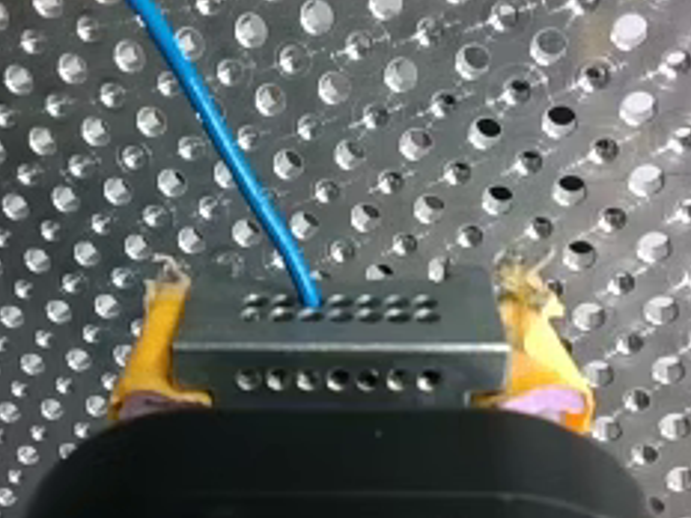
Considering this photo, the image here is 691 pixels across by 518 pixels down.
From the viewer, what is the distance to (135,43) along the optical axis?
29.3 cm

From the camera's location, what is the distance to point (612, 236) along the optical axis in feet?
0.92

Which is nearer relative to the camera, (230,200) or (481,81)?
(481,81)

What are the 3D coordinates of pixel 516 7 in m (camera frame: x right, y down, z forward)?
(0.049, -0.072, 0.259)

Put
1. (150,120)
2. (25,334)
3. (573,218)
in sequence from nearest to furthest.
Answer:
(573,218) → (150,120) → (25,334)

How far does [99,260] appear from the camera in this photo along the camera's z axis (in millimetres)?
332

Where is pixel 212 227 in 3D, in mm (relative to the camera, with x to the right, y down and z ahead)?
(-46, -11, 314)

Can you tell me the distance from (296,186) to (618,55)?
10.8 centimetres

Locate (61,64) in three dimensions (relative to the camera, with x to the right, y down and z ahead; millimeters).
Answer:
(-95, -65, 303)

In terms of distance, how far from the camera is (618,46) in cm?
25.7

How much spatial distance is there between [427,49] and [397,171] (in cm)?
4.0

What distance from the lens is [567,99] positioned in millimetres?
267

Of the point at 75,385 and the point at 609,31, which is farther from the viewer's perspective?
the point at 75,385

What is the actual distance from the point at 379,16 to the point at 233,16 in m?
0.05

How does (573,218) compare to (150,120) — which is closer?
(573,218)

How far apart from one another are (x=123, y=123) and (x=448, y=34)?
4.50 inches

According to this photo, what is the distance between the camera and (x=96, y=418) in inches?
14.35

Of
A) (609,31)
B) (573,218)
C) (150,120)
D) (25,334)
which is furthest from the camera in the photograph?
(25,334)

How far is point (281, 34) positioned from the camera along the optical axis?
10.99 inches

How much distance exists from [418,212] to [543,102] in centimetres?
5.3

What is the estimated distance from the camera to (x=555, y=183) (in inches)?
10.94

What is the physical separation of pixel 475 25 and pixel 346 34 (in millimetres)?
39

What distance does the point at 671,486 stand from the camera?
1.027 feet
